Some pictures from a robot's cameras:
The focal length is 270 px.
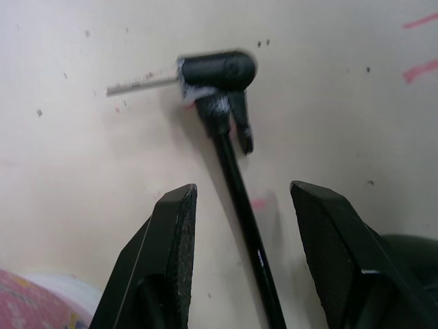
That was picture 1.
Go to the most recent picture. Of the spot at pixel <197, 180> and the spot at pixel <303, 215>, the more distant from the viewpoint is the spot at pixel <197, 180>.
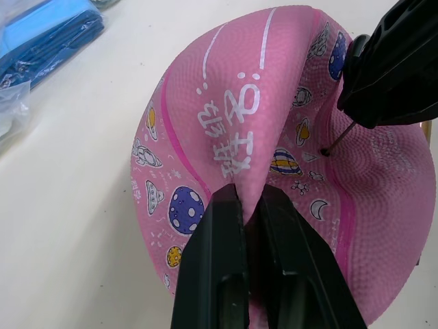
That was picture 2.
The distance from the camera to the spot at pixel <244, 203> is 76 millimetres.
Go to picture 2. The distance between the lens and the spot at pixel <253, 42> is 90 millimetres.
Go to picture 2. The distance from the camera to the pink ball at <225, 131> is 90 millimetres.
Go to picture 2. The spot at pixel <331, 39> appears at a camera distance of 129 millimetres.
